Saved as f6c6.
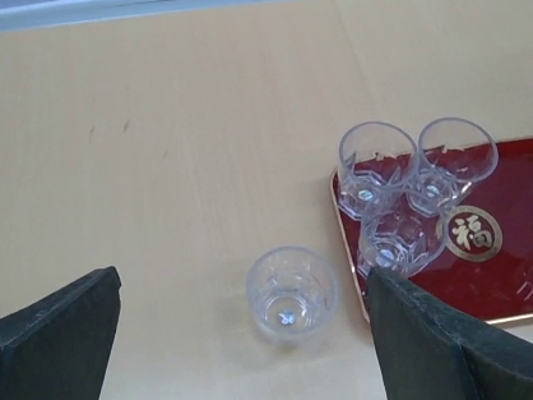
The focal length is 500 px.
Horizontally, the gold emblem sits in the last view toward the right.
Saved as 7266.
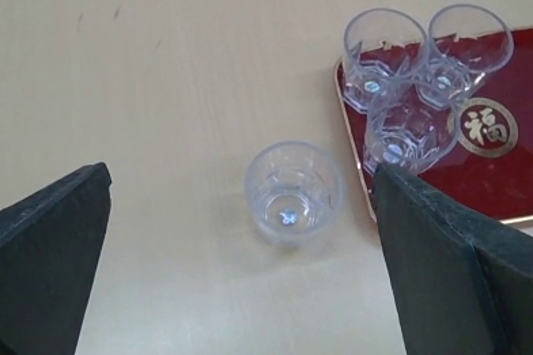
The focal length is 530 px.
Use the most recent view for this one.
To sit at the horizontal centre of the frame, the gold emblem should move left.
